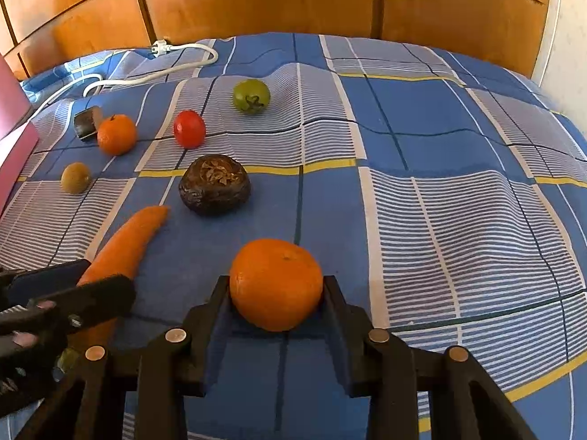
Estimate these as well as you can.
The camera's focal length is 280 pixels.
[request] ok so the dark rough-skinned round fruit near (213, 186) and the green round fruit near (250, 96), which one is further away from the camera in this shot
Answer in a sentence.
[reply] Between the dark rough-skinned round fruit near (213, 186) and the green round fruit near (250, 96), the more distant from the lens is the green round fruit.
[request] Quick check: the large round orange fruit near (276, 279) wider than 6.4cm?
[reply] no
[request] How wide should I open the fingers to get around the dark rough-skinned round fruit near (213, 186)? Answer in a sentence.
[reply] The physical width of the dark rough-skinned round fruit near (213, 186) comes out to 4.1cm.
